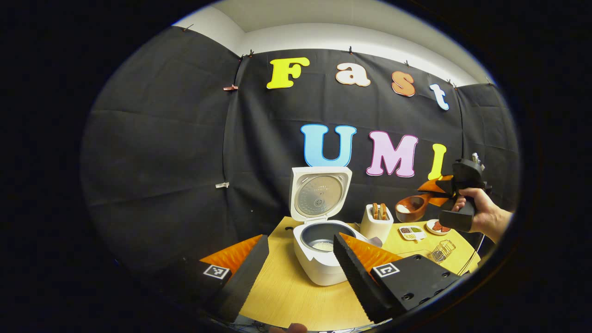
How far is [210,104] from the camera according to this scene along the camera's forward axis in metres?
0.707

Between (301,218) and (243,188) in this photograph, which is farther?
(243,188)

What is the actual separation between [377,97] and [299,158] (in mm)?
699

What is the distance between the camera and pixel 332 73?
773mm

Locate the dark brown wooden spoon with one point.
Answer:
(411, 208)

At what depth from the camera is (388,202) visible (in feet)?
2.705

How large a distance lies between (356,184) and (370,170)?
5.14 inches

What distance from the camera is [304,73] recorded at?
0.799m

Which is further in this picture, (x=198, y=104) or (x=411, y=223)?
(x=411, y=223)

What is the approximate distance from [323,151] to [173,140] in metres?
0.827

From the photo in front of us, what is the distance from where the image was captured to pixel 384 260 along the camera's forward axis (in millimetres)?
74

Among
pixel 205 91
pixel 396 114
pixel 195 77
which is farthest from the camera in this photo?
pixel 396 114

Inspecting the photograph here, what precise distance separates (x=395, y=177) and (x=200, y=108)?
4.187ft

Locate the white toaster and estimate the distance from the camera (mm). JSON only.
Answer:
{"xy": [377, 223], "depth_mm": 544}

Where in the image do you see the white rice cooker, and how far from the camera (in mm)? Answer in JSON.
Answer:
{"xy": [320, 252], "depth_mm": 401}

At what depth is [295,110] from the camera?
85.0 centimetres

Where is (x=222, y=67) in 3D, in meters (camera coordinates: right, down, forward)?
(-0.513, -0.801, 0.689)

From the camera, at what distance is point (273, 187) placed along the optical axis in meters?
0.938

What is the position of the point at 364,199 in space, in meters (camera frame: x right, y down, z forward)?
(0.433, 0.215, 0.852)

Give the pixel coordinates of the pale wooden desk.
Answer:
(296,296)

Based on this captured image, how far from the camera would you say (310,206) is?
56.2 centimetres
